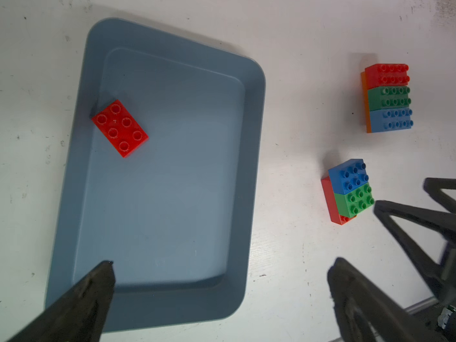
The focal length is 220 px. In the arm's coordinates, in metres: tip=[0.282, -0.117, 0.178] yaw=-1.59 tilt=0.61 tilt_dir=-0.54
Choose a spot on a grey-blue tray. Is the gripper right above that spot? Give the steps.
Grey-blue tray: pixel (157, 210)
Spot straight below the gripper: (176, 199)
Error right in the picture ≈ -0.021 m
Error up in the picture ≈ -0.010 m
Picture right, in the arm's axes = (cos(yaw), sin(yaw)) = (cos(-1.59), sin(-1.59)) = (-0.019, -1.000)
Picture up, in the arm's axes = (-sin(yaw), cos(yaw)) = (1.000, -0.019)
Move = error right × picture right + error up × picture up = -0.021 × (-0.019, -1.000) + (-0.010) × (1.000, -0.019) = (-0.010, 0.021) m
New position = tip + move = (0.282, -0.117) + (-0.010, 0.021) = (0.272, -0.096) m
Length of the move = √((-0.010)² + 0.021²) = 0.023 m
Lined up (within 0.02 m)? 0.023 ≥ 0.02, so no
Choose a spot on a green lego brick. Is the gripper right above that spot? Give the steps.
Green lego brick: pixel (353, 202)
Spot straight below the gripper: (176, 199)
Error right in the picture ≈ 0.233 m
Error up in the picture ≈ -0.012 m
Picture right, in the arm's axes = (cos(yaw), sin(yaw)) = (cos(-1.59), sin(-1.59)) = (-0.019, -1.000)
Picture up, in the arm's axes = (-sin(yaw), cos(yaw)) = (1.000, -0.019)
Move = error right × picture right + error up × picture up = 0.233 × (-0.019, -1.000) + (-0.012) × (1.000, -0.019) = (-0.016, -0.233) m
New position = tip + move = (0.282, -0.117) + (-0.016, -0.233) = (0.266, -0.350) m
Length of the move = √((-0.016)² + (-0.233)²) = 0.234 m
Lined up (within 0.02 m)? 0.234 ≥ 0.02, so no
